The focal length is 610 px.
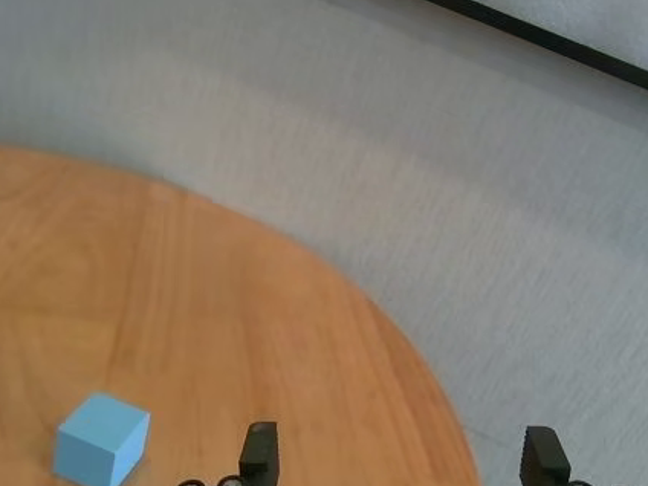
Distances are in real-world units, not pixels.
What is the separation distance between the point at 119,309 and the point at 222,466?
14.5cm

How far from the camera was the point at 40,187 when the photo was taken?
524 millimetres

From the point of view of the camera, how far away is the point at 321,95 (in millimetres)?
535

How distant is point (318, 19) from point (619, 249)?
318mm

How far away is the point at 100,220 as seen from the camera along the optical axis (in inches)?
19.80

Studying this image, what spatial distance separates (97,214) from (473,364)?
36.3 centimetres

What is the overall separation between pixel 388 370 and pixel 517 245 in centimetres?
17.3

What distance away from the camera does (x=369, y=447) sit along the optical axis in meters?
0.361

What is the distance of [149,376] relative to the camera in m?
0.361

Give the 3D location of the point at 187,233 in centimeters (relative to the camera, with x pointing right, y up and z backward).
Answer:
(-11.7, 0.8, -52.9)

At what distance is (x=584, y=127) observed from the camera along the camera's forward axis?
1.552 feet

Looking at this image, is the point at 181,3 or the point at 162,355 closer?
the point at 162,355

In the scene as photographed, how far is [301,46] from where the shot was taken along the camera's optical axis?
526mm

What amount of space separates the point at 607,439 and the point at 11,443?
0.501 meters

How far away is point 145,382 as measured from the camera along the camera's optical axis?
0.355 meters

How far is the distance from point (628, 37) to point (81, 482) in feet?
1.475

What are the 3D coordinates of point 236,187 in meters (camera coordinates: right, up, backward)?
(-0.084, 0.053, -0.590)

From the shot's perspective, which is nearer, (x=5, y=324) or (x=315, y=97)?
(x=5, y=324)

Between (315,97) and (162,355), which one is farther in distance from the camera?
(315,97)

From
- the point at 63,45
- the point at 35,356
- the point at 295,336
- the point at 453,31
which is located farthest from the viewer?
the point at 63,45

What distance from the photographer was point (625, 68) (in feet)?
1.429

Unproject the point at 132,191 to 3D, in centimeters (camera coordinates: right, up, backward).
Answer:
(-17.5, 4.6, -56.7)

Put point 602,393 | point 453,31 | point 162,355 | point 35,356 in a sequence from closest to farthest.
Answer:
point 35,356 → point 162,355 → point 453,31 → point 602,393
